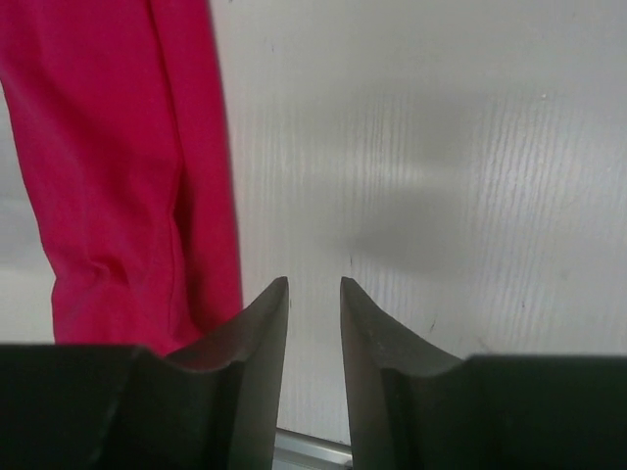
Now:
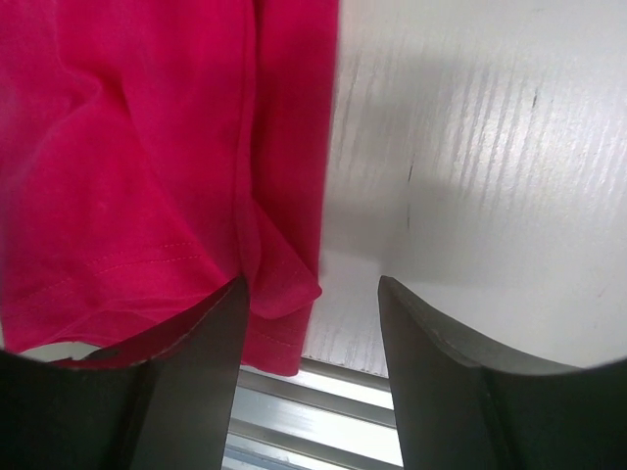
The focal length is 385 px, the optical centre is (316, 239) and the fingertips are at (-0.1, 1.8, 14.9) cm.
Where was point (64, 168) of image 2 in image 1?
[94, 315]
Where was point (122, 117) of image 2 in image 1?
[121, 285]
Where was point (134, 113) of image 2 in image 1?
[130, 282]
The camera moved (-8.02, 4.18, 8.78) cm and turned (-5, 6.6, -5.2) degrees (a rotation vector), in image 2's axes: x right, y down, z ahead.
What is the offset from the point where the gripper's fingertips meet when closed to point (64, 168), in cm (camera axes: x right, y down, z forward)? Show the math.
Same point in image 1: (94, 315)
Lens distortion: small
Corrected for the turn = (94, 315) rotated by (5, -6.6, 5.2) degrees = (29, 261)
Disparity in y = 261 − 168 = 93 px
Pixels from centre = 261 − 239 = 22 px
Depth = (focal length × move down − pixels from centre × move ahead) ÷ disparity = (385 × 4.18 − 22 × 8.78) ÷ 93 = (1609.3 − 193.16) ÷ 93 = 1416.14 ÷ 93 = 15.2 cm
Right of the camera ≈ -10.1 cm
Down from the camera ≈ -2.8 cm
Offset = (right, down, depth) − fingertips = (-10.1, -2.8, 15.2) − (-0.1, 1.8, 14.9) = (-10.0, -4.6, 0.3) cm
Would closing now pinch that exact spot? no
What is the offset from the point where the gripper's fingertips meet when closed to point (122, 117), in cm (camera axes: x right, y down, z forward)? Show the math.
Same point in image 1: (121, 285)
Lens distortion: small
Corrected for the turn = (121, 285) rotated by (5, -6.6, 5.2) degrees = (61, 232)
Disparity in y = 232 − 117 = 115 px
Pixels from centre = 232 − 239 = -7 px
Depth = (focal length × move down − pixels from centre × move ahead) ÷ disparity = (385 × 4.18 − (-7) × 8.78) ÷ 115 = (1609.3 − (-61.46)) ÷ 115 = 1670.76 ÷ 115 = 14.5 cm
Right of the camera = (x − centre x) × depth ÷ focal length = (122 − 316) × 14.5 ÷ 385 = -7.3 cm
Down from the camera = (y − centre y) × depth ÷ focal length = (117 − 239) × 14.5 ÷ 385 = -4.6 cm
Offset = (right, down, depth) − fingertips = (-7.3, -4.6, 14.5) − (-0.1, 1.8, 14.9) = (-7.2, -6.4, -0.4) cm
Would closing now pinch that exact spot? no
